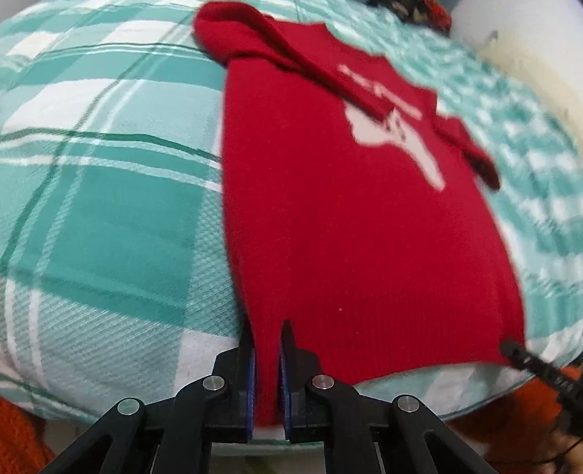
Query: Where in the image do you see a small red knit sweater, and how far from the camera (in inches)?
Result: (356,230), 6.3 inches
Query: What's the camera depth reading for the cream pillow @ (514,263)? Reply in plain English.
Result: I don't see the cream pillow anywhere in the frame.
